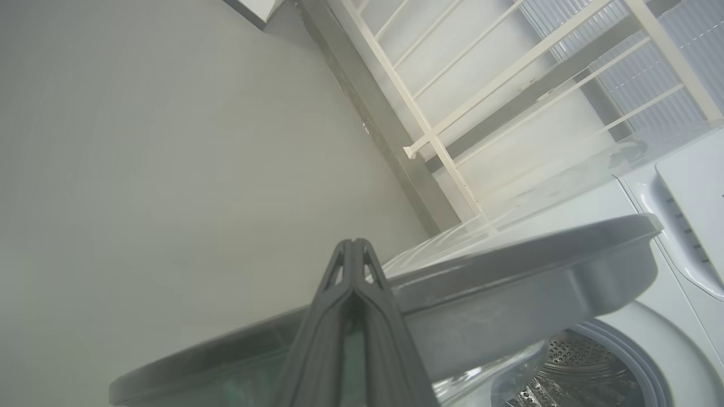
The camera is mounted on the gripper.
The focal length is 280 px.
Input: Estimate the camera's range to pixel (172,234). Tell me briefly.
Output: Relative to the camera, pixel (172,234) sits at a depth of 580 mm.
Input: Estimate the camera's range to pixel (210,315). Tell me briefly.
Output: Relative to the camera, pixel (210,315) sits at a depth of 550 mm.
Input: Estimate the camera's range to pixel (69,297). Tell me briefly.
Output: Relative to the camera, pixel (69,297) sits at a depth of 430 mm.
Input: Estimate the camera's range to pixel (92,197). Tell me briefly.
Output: Relative to the camera, pixel (92,197) sits at a depth of 520 mm.
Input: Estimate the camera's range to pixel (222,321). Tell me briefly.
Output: Relative to the camera, pixel (222,321) sits at a depth of 559 mm.
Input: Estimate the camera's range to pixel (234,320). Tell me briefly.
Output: Relative to the camera, pixel (234,320) sits at a depth of 574 mm.
